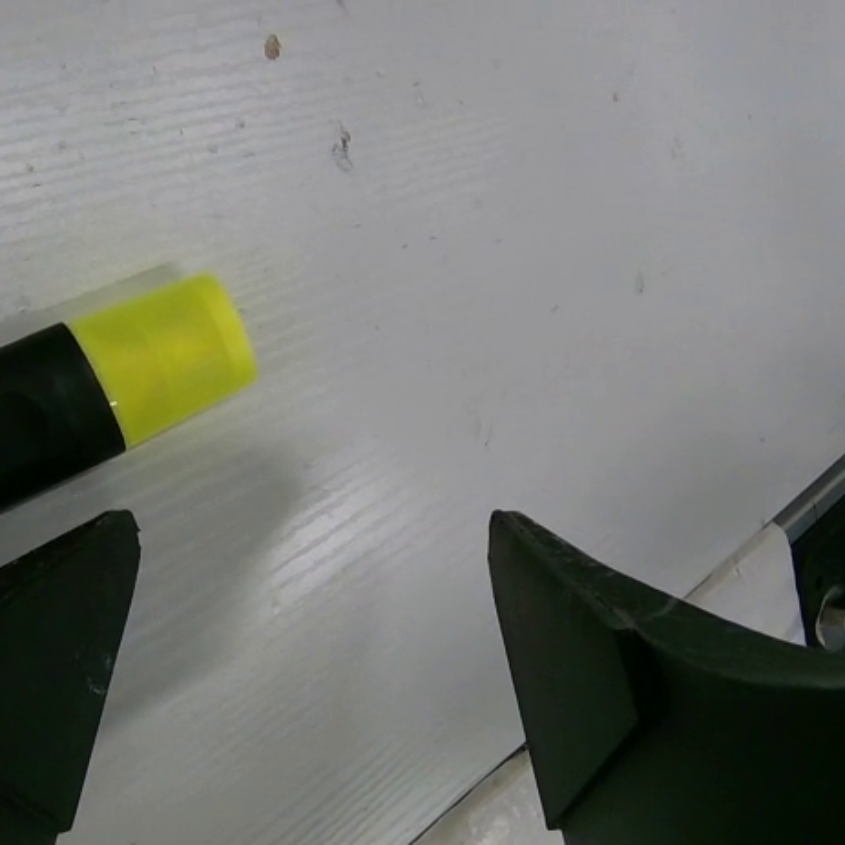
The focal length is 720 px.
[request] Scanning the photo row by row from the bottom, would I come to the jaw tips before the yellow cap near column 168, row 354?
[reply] yes
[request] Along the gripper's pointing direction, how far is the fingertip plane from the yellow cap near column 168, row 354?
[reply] 0.020 meters
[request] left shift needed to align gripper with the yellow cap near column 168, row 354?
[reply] yes
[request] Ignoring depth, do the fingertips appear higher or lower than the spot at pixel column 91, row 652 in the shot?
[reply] higher
